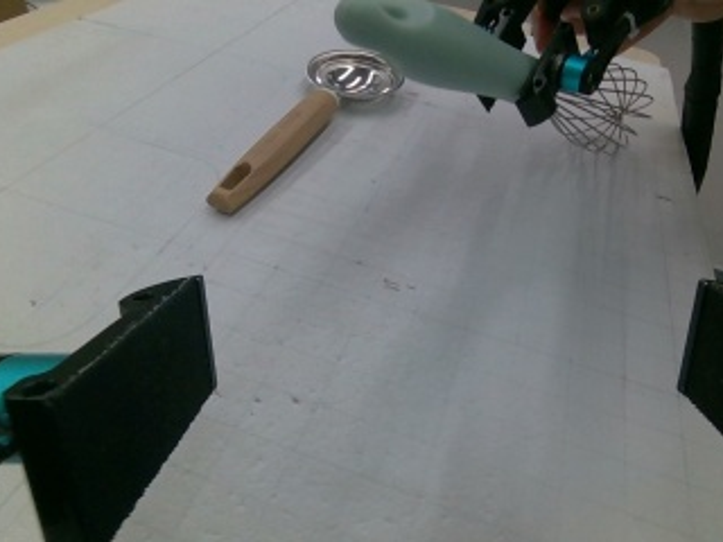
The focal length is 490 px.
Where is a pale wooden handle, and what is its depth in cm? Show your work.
Position in the image: (272, 152)
Edge pixels: (261, 138), (287, 163)
Size in the image = √((287 - 261)² + (163 - 138)²) = 36 px
Actual size ≈ 2.0 cm
Distance = focal length × actual size / size in the image = 490 × 2.0 / 36 = 27.2 cm
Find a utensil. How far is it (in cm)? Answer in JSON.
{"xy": [353, 75], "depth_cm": 36.6}
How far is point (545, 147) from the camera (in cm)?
34.5
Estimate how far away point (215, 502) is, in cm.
16.1
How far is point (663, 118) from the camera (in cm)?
39.8
